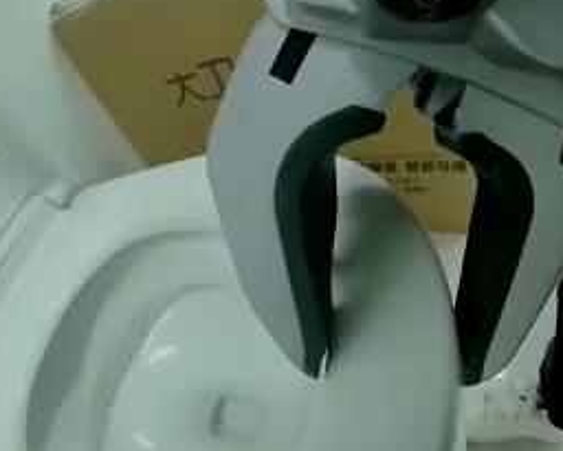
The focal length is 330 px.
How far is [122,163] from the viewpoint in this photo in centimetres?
85.3

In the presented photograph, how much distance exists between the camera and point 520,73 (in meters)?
0.08

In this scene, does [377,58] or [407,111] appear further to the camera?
[407,111]

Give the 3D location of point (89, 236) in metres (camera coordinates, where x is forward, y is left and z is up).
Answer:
(0.366, 0.211, -0.003)

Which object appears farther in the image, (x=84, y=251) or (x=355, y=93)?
(x=84, y=251)

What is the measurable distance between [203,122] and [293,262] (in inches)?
26.91

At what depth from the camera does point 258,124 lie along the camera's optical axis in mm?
113

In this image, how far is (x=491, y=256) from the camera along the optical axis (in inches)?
4.03

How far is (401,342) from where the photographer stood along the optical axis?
9.2cm

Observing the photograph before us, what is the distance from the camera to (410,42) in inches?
3.59

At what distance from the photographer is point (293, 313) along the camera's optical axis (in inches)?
4.73

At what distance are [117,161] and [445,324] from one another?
35.38 inches

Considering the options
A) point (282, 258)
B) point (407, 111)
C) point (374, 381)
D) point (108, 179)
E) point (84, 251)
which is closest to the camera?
point (374, 381)

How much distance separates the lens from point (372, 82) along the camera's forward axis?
0.10 m

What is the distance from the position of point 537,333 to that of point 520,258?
595mm

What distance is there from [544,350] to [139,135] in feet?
3.28

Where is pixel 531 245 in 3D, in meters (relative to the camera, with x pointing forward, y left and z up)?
(0.093, -0.082, -0.002)
